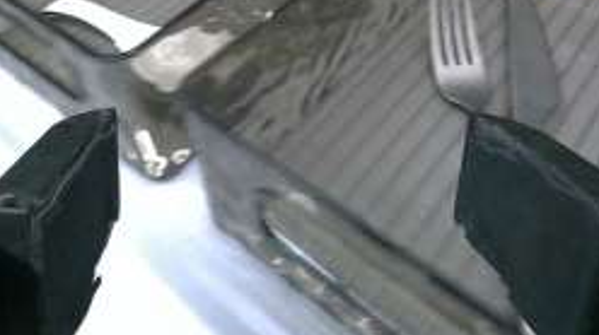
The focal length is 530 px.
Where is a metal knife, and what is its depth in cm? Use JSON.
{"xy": [530, 56], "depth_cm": 25.5}
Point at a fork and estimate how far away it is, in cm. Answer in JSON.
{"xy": [460, 63], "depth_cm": 25.4}
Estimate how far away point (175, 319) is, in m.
0.190
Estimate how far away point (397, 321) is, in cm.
14.7
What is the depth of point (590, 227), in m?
0.067
